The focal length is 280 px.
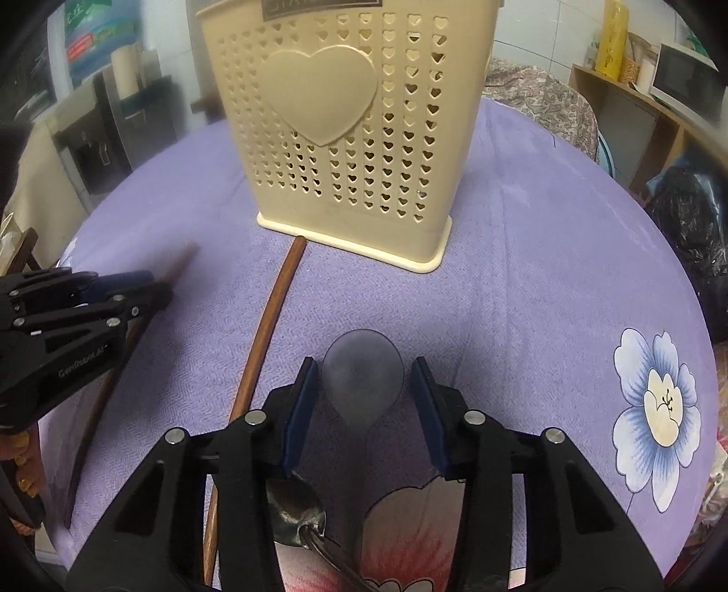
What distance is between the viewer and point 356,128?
4.14 inches

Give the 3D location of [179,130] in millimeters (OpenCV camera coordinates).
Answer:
(-654, -580, 704)

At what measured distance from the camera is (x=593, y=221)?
200 millimetres

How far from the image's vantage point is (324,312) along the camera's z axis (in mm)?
147

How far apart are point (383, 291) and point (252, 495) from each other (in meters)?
0.123

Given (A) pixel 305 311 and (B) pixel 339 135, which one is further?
(A) pixel 305 311

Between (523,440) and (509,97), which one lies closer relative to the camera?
(523,440)

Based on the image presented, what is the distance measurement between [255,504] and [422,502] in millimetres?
78

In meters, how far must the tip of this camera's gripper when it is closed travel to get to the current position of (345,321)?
0.029

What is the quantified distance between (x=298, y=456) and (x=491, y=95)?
767 mm

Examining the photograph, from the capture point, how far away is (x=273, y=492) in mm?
89

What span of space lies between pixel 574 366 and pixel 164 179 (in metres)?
0.418

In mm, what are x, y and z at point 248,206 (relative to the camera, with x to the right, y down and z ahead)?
(-92, -69, 201)

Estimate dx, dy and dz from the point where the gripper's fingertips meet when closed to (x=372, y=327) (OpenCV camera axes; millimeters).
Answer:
(3, -20, 12)

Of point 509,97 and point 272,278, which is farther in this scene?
point 509,97

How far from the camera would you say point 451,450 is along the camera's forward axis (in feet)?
0.221

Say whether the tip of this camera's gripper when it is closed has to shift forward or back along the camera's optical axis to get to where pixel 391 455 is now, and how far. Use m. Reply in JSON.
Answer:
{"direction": "back", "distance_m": 0.025}

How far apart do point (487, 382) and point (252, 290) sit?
5.42 inches

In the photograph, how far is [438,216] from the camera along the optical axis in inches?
5.18

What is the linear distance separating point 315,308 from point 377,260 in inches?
1.87

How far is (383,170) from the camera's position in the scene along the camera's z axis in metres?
0.120

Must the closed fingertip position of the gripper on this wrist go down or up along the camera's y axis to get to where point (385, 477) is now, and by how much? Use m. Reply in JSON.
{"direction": "down", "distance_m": 0.040}

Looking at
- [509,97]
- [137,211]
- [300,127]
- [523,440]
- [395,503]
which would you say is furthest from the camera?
[509,97]

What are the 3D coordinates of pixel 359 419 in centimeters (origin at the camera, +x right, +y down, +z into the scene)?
(-0.2, 5.4, 11.2)

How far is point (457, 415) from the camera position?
0.262ft

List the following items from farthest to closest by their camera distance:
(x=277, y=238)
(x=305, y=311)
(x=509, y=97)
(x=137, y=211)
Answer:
(x=509, y=97), (x=137, y=211), (x=277, y=238), (x=305, y=311)

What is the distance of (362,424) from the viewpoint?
11.2 cm
